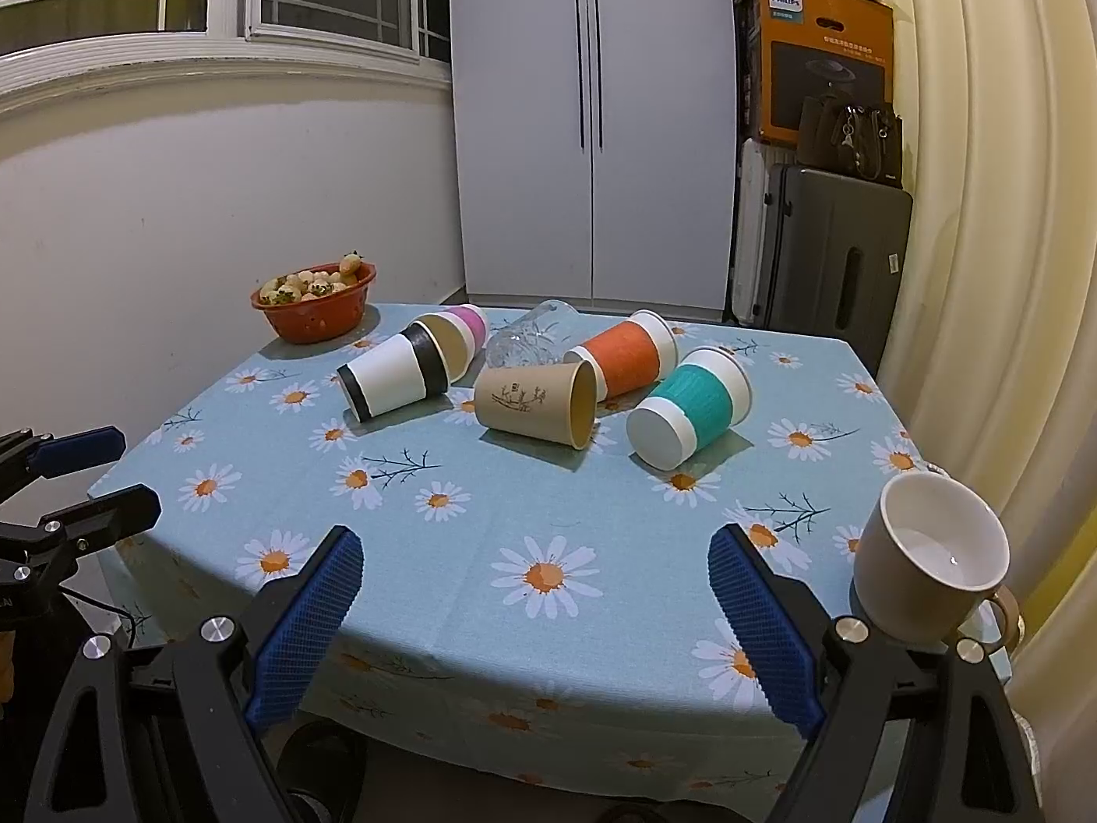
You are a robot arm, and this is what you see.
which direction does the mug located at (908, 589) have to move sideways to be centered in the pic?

left

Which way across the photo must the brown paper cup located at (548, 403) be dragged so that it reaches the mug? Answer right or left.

right

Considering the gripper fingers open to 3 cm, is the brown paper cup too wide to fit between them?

yes

